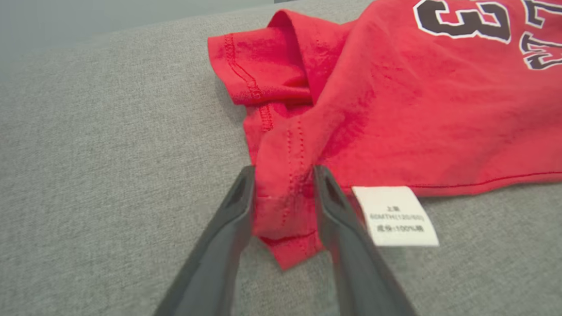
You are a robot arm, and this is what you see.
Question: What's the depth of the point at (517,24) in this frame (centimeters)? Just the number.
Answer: 20.3

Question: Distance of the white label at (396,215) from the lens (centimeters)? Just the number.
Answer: 10.4

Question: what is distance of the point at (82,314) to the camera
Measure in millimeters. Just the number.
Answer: 99

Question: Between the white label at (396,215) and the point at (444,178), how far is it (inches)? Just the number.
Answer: 2.0

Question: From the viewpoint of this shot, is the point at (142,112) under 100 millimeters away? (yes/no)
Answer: no

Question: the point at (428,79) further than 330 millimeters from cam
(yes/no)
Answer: no

